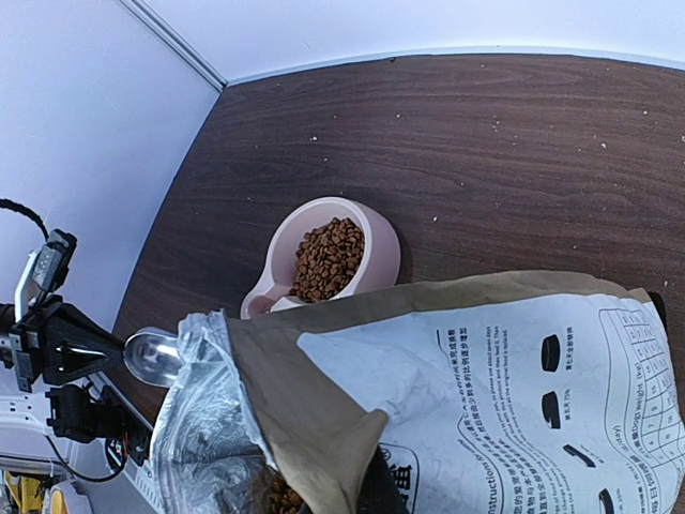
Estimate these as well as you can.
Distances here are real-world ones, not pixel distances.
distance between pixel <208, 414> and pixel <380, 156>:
42.2cm
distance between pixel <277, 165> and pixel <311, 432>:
52.6cm
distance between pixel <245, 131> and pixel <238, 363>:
63.3cm
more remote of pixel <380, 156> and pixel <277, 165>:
pixel <277, 165>
